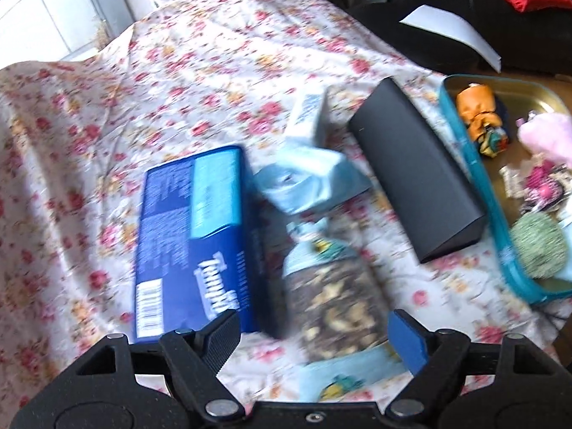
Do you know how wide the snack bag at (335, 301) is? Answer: Around 6.0 cm
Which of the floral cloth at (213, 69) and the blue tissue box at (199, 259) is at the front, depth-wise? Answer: The blue tissue box
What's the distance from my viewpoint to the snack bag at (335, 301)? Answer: Around 19.5 cm
